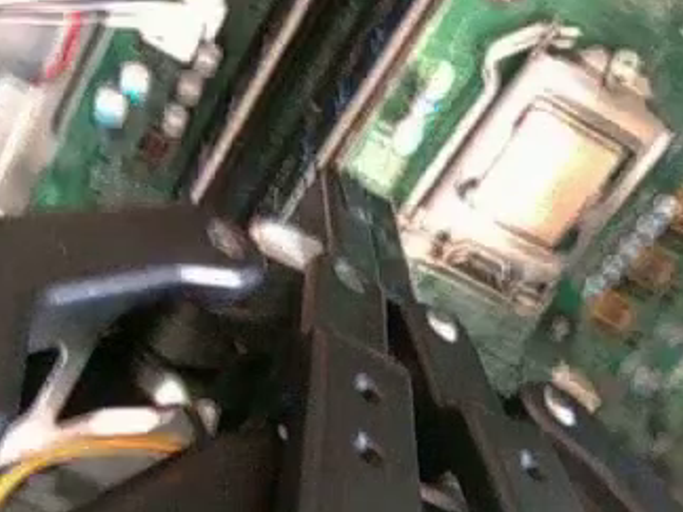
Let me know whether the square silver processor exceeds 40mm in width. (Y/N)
Y.
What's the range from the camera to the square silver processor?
224mm.
